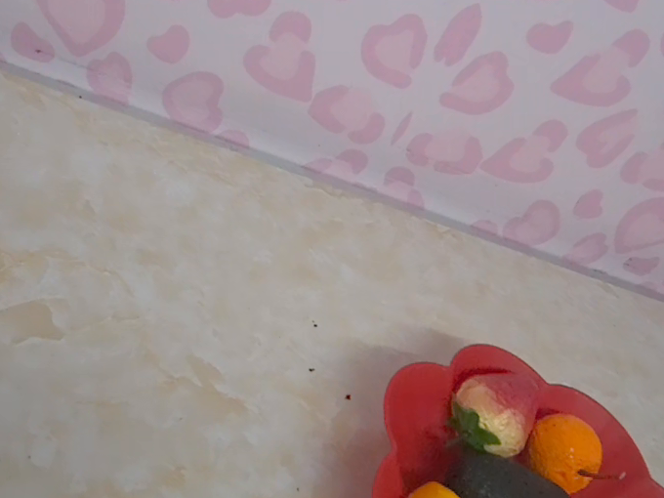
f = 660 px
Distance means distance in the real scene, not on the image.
### What's the length of the vector from pixel (13, 117) to pixel (149, 174)? Round it.
11 cm

### What's the length of the vector from pixel (85, 411) to pixel (456, 425)? Round it.
24 cm

### What's the length of the vector from pixel (524, 237) to pixel (276, 492)? Round it.
44 cm

### What's the extra depth of pixel (477, 252) beyond pixel (13, 117)? Round it.
17 cm

